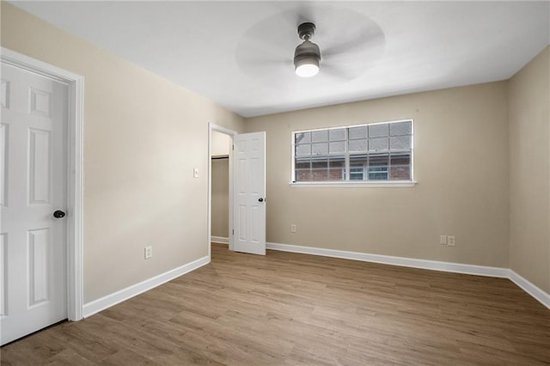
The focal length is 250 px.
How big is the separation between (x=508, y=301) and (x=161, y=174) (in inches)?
157

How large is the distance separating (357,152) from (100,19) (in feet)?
11.4

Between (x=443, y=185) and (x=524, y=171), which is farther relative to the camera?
(x=443, y=185)

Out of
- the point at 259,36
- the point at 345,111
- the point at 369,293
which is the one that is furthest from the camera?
the point at 345,111

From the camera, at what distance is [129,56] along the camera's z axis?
2498mm

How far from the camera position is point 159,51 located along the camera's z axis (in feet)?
7.95

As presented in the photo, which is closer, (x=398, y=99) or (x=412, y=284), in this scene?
(x=412, y=284)

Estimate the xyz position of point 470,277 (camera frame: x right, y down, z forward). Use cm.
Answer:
(250, 120, 314)

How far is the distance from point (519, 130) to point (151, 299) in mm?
4531

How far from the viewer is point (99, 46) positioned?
2.32m

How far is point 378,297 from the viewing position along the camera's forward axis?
101 inches

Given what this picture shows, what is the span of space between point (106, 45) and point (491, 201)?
472 cm

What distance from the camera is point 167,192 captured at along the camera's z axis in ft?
10.1

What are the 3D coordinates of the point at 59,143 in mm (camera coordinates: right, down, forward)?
(-1843, -335, 2102)

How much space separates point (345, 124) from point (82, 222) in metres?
3.60

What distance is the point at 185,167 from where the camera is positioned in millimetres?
3359

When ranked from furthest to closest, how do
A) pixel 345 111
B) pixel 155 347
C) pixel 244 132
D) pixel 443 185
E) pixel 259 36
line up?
pixel 244 132, pixel 345 111, pixel 443 185, pixel 259 36, pixel 155 347

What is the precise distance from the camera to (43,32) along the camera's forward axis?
1.95 metres

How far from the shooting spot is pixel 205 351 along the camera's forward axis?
173cm

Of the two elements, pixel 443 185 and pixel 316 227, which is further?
pixel 316 227

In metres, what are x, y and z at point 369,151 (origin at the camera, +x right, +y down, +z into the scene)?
(1.48, -0.49, 3.87)

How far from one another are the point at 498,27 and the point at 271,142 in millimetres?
3217

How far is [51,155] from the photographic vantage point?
6.75 ft
